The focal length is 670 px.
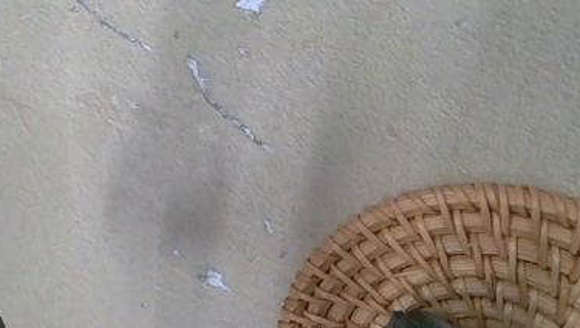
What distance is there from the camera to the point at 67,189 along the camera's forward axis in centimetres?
18.3

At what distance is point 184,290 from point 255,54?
0.066 metres

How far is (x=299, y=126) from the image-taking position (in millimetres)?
157

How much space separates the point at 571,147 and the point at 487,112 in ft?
0.058

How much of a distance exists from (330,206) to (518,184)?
4.2 cm

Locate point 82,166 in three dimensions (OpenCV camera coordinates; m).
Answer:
(-0.057, 0.001, 0.179)

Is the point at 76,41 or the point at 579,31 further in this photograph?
the point at 76,41

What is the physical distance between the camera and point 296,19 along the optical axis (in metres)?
0.151

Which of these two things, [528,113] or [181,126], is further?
[181,126]

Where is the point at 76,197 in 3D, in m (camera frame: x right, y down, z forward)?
(-0.060, 0.009, 0.183)

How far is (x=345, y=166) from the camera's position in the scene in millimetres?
155

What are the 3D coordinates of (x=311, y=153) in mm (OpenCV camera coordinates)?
(5, -2, 157)

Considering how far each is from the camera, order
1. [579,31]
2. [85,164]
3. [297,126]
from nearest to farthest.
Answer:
[579,31] < [297,126] < [85,164]

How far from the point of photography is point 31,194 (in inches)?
7.39

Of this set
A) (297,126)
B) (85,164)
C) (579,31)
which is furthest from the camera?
(85,164)

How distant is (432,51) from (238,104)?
0.046 metres

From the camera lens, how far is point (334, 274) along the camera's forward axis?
158mm

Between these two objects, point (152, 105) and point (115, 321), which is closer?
point (152, 105)

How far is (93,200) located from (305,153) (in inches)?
2.51

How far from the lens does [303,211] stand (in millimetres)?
161

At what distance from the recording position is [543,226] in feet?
0.461

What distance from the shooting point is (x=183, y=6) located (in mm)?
159
